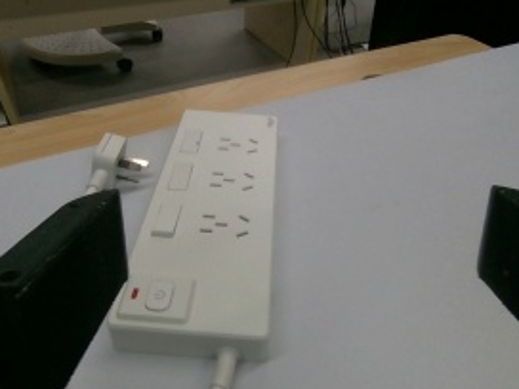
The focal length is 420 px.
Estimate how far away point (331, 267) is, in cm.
28.2
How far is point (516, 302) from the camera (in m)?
0.086
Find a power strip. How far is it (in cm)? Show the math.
Pixel: (207, 220)
Edge pixels: (139, 229), (272, 239)
Apparent size = √((272 - 139)² + (239 - 229)²) = 133 px
True size ≈ 8.5 cm
Depth = focal length × true size / apparent size = 420 × 8.5 / 133 = 26.8 cm
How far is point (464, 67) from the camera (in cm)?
52.9
